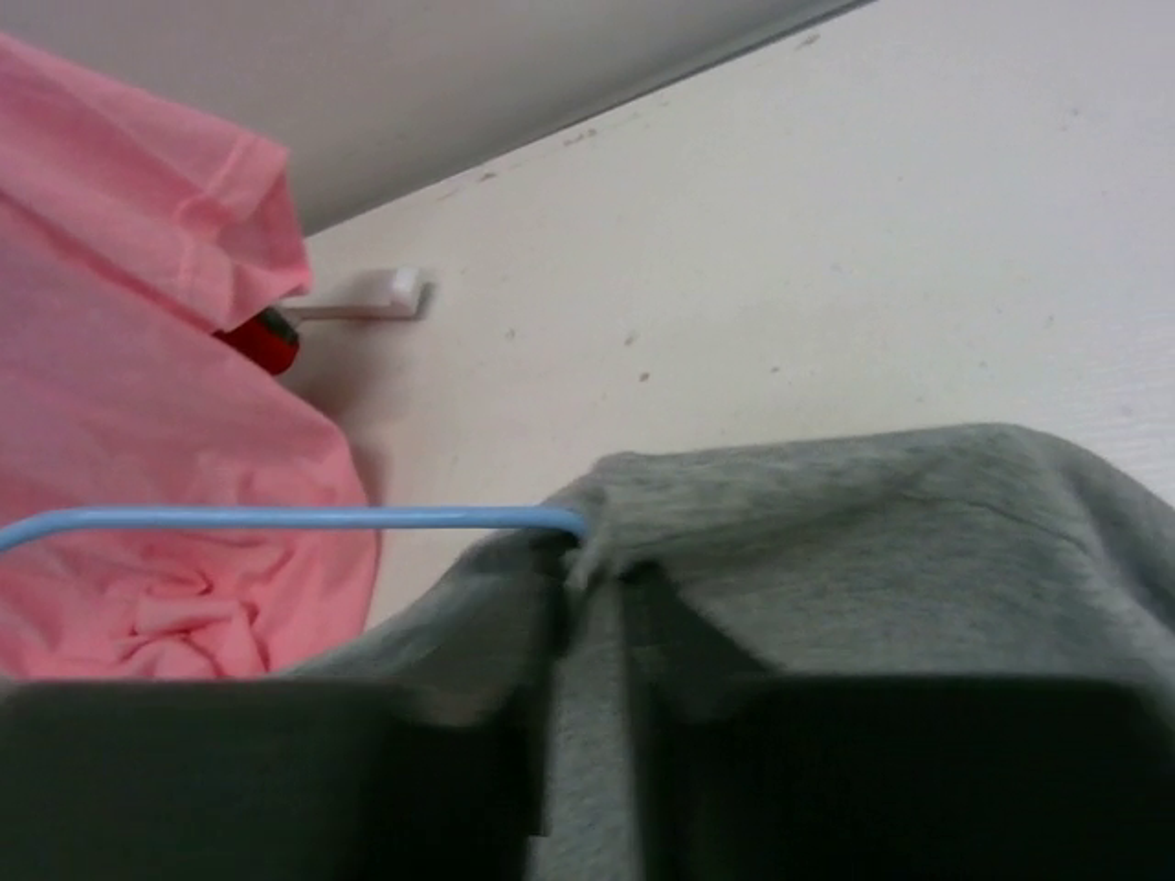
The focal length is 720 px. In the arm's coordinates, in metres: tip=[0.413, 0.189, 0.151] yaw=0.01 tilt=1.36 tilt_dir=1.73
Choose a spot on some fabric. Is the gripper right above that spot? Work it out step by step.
Fabric: pixel (149, 224)
Where the gripper would land: (828, 672)
Gap right in the picture ≈ -0.222 m
Gap up in the picture ≈ 0.192 m
Picture right, in the arm's axes = (cos(yaw), sin(yaw)) = (cos(0.01), sin(0.01)) = (1.000, 0.010)
Picture up, in the arm's axes = (-sin(yaw), cos(yaw)) = (-0.010, 1.000)
Move = gap right · picture right + gap up · picture up = -0.222 · (1.000, 0.010) + 0.192 · (-0.010, 1.000) = (-0.224, 0.190) m
Target = tip + move = (0.413, 0.189) + (-0.224, 0.190) = (0.189, 0.379) m
Length of the move = √((-0.224)² + 0.190²) = 0.294 m
Lined up (within 0.02 m)? 0.294 ≥ 0.02, so no
